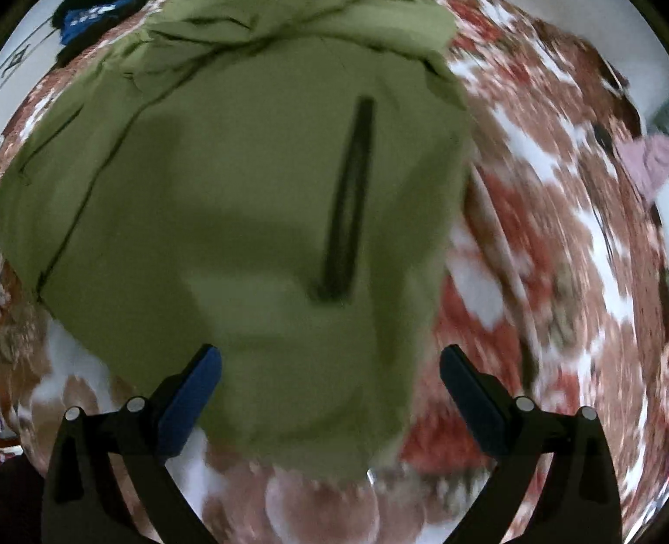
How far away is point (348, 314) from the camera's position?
16.4 centimetres

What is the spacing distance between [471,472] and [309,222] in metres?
0.23

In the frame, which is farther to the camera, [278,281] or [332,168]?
[332,168]

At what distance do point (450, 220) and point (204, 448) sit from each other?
231mm

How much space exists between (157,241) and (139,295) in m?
0.04

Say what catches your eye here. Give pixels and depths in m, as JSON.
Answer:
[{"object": "dark pocket", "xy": [349, 201], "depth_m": 0.190}]

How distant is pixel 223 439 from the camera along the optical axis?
13.1 cm

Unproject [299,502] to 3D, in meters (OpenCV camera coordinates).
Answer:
(-0.023, 0.154, 0.128)

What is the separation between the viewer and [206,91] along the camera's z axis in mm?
226

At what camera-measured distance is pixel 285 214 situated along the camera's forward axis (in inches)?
7.14

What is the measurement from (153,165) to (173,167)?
0.03m

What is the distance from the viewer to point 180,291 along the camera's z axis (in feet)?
0.52

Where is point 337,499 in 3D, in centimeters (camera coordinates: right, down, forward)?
(0.2, 15.6, 13.3)

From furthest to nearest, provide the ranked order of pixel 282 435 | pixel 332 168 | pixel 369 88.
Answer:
pixel 369 88
pixel 332 168
pixel 282 435

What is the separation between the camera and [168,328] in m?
0.15

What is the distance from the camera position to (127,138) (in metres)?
0.20

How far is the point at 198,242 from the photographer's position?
0.17m

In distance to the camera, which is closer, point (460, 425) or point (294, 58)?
point (460, 425)
